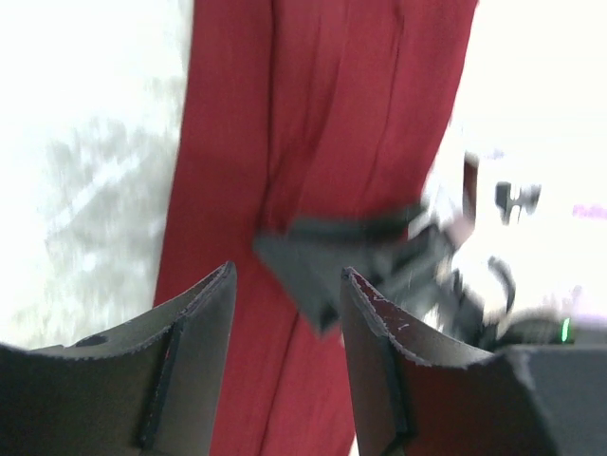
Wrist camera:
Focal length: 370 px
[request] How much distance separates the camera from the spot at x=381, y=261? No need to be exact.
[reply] approximately 23 cm
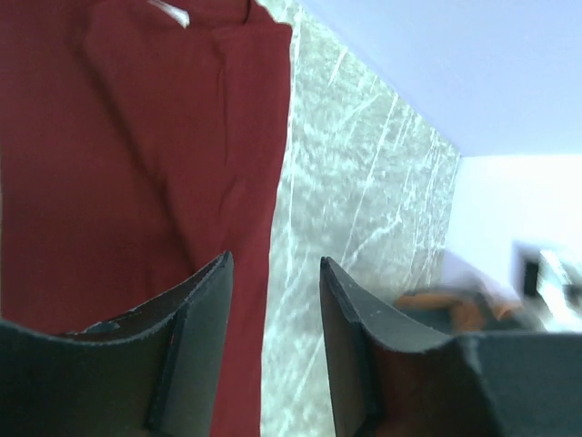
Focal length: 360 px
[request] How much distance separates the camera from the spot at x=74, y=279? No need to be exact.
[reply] approximately 26 cm
